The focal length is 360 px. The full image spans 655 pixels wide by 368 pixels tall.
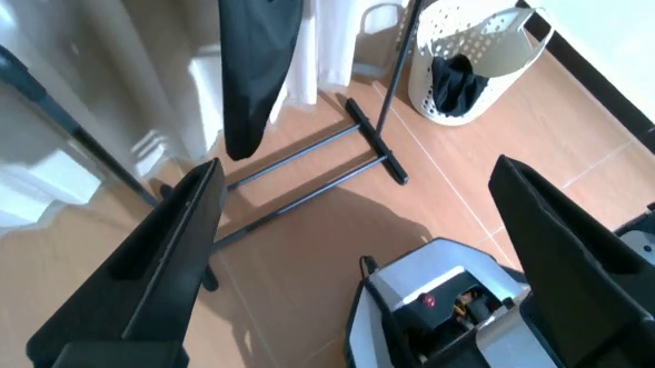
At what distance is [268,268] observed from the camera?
1.185 meters

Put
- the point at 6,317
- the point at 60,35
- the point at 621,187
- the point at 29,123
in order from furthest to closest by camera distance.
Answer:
the point at 621,187 > the point at 6,317 > the point at 29,123 > the point at 60,35

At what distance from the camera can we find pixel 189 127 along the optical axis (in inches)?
45.35

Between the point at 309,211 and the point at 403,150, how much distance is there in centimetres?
43.4

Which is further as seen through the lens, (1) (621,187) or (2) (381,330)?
(1) (621,187)

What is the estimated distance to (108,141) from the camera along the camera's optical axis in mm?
1043

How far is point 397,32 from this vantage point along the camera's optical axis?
133.0 centimetres

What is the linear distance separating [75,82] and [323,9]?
0.692 metres

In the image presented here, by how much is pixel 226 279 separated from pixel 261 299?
0.132 metres

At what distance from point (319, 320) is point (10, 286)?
0.949 metres

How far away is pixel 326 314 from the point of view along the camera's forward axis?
1.137 meters

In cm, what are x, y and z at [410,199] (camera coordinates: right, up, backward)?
(30.0, -5.7, -131.0)

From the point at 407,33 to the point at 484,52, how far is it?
0.722 meters

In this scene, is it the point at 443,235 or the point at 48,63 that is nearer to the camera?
the point at 48,63

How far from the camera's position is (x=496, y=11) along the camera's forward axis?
1309 millimetres

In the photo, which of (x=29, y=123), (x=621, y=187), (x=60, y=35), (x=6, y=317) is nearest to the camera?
(x=60, y=35)

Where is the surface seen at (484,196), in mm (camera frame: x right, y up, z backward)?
(577, -45, -1329)

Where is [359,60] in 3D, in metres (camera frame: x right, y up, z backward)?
(0.130, 0.497, -1.466)

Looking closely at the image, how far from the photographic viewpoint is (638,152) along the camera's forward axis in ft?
4.778

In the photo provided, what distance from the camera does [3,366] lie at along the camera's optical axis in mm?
1035

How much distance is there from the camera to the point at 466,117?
53.29 inches

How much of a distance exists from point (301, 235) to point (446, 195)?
54.6 centimetres
